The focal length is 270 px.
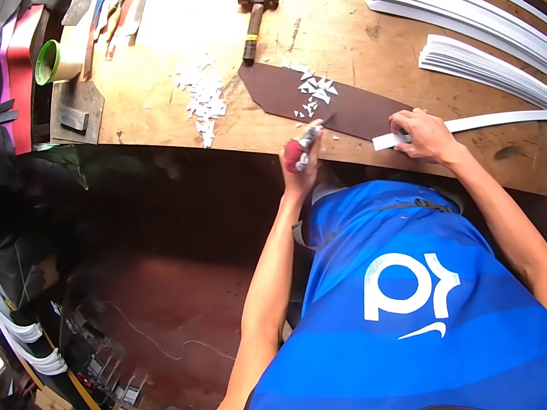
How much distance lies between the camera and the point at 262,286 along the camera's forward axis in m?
0.42

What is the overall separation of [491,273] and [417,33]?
0.49 meters

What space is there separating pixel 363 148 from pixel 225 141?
0.29 m

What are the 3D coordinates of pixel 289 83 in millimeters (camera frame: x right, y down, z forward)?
(23, -245, 515)

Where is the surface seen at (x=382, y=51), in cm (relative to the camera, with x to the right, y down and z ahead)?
(20.6, -31.7, 46.2)

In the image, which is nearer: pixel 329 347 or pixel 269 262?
pixel 329 347

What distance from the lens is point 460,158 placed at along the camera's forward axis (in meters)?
0.35

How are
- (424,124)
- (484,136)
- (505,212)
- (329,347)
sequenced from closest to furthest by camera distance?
(329,347)
(505,212)
(424,124)
(484,136)

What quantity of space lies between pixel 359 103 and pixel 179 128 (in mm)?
401

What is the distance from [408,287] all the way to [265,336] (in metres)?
0.21

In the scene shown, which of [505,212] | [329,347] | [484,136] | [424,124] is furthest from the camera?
[484,136]

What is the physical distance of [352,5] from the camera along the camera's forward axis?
441 millimetres

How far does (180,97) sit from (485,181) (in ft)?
2.04

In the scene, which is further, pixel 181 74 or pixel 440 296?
pixel 181 74

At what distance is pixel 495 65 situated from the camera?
1.310ft

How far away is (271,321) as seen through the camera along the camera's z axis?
0.38 m

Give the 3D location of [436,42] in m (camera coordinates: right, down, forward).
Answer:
(0.319, -0.347, 0.422)

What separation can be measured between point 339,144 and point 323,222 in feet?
0.56

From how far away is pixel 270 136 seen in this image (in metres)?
0.56

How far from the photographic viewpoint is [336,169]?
1.20m

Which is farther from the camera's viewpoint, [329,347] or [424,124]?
[424,124]

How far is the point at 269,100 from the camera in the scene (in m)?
0.54

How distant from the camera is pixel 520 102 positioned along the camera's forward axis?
0.41 m
